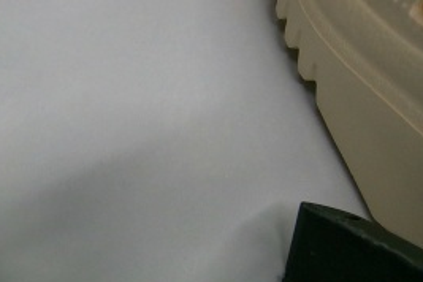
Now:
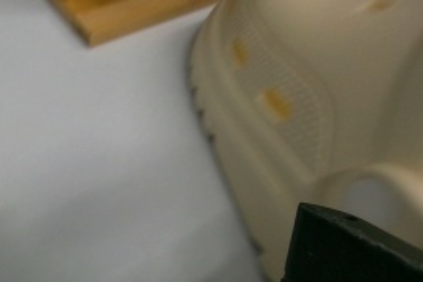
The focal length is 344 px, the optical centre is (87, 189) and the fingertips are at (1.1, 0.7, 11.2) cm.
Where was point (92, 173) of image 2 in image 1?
[144, 133]
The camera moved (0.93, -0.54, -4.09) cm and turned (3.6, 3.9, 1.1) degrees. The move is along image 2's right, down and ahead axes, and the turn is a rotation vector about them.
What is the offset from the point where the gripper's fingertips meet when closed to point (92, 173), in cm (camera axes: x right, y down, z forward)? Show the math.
In image 1: (144, 133)
Lens distortion: small
With the camera's turn undone = (144, 133) rotated by (-3.6, -3.9, -1.1) degrees = (119, 155)
Parallax in x = 119 - 92 = 27 px
Pixels from centre = 119 - 87 = 32 px
Depth = (focal length × move right - pixels from centre × move ahead) / parallax = (344 × 0.93 - 32 × (-4.09)) / 27 = (319.92 - (-130.88)) / 27 = 450.8 / 27 = 16.7 cm
Right of the camera = (x - centre x) × depth / focal length = (92 - 87) × 16.7 / 344 = 0.2 cm
Down from the camera = (y - centre y) × depth / focal length = (173 - 189) × 16.7 / 344 = -0.8 cm
Offset = (right, down, depth) - fingertips = (0.2, -0.8, 16.7) - (1.1, 0.7, 11.2) = (-0.9, -1.5, 5.5) cm
Is that point where the fingertips would close? no
